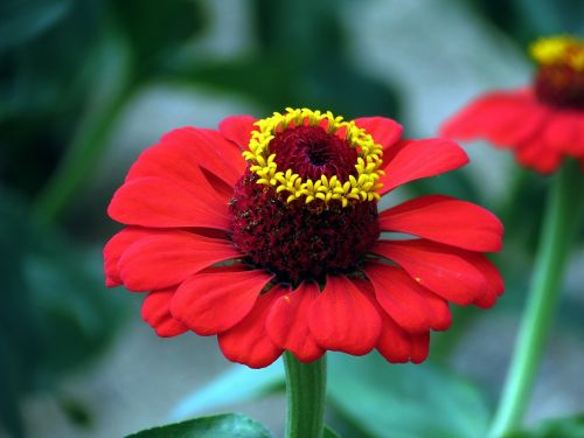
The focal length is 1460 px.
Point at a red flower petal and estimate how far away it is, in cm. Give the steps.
Location: (446, 222)
Endpoints: (383, 211), (502, 231)
Span in the image = √((502 − 383)² + (231 − 211)²) = 121 px
Physical span ≈ 2.0 cm
Depth = focal length × physical span / span in the image = 1460 × 2.0 / 121 = 24.1 cm
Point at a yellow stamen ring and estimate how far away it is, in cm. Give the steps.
Location: (324, 183)
Endpoints: (249, 143), (382, 174)
Span in the image = √((382 − 249)² + (174 − 143)²) = 137 px
Physical span ≈ 2.3 cm
Depth = focal length × physical span / span in the image = 1460 × 2.3 / 137 = 24.5 cm
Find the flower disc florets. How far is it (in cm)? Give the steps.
Location: (307, 195)
Endpoints: (291, 282), (324, 113)
Span in the image = √((324 − 291)² + (282 − 113)²) = 172 px
Physical span ≈ 2.8 cm
Depth = focal length × physical span / span in the image = 1460 × 2.8 / 172 = 23.8 cm
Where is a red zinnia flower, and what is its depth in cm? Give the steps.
Location: (300, 238)
Endpoints: (111, 214), (496, 249)
Span in the image = √((496 − 111)² + (249 − 214)²) = 387 px
Physical span ≈ 6.3 cm
Depth = focal length × physical span / span in the image = 1460 × 6.3 / 387 = 23.8 cm
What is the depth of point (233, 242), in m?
0.244
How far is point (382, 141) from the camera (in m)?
0.253
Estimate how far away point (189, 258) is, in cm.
22.9
